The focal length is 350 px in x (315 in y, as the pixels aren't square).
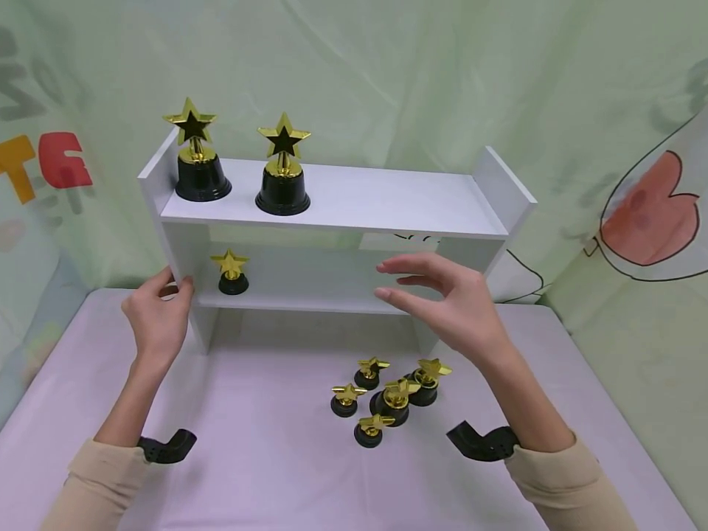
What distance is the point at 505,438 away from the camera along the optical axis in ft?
1.161

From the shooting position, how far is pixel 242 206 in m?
0.405

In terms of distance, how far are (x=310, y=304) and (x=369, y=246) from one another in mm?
187

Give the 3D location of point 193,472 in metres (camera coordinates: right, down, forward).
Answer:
(-0.227, 0.324, 0.479)

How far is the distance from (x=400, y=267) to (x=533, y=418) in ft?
0.620

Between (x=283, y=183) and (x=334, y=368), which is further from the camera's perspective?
(x=334, y=368)

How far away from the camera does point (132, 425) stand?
0.363m

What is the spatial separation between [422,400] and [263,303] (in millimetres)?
329

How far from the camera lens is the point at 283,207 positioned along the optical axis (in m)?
0.409

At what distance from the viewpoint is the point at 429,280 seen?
1.310 ft

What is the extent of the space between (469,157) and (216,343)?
0.562 meters

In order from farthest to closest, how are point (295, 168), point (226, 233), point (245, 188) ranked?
point (226, 233), point (245, 188), point (295, 168)

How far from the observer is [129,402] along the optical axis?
1.196 feet

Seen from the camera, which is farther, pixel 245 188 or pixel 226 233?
pixel 226 233

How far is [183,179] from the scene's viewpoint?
1.302ft

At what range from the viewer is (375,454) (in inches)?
21.29

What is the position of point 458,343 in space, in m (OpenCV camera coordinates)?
(0.093, 0.078, 0.327)

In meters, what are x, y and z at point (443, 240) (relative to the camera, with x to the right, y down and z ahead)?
(0.160, -0.049, 0.647)

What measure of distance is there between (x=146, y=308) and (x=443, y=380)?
1.654ft

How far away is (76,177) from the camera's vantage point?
542 mm

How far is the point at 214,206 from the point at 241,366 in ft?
1.191

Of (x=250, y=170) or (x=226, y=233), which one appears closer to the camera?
(x=250, y=170)

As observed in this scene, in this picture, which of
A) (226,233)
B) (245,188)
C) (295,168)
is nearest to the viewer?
(295,168)
